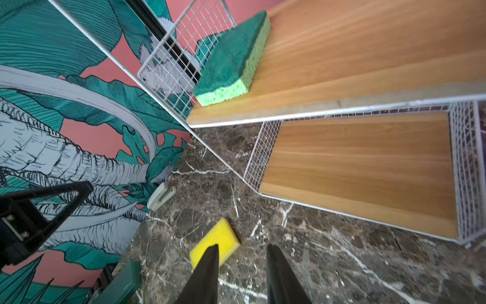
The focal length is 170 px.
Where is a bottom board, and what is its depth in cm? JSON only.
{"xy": [370, 168], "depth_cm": 29.6}
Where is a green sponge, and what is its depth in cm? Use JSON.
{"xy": [226, 78], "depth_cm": 17.6}
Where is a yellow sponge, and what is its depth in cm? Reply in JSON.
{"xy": [220, 235], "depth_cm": 38.2}
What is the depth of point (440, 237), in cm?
22.3
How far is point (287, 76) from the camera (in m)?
0.15
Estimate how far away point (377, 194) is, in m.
0.27
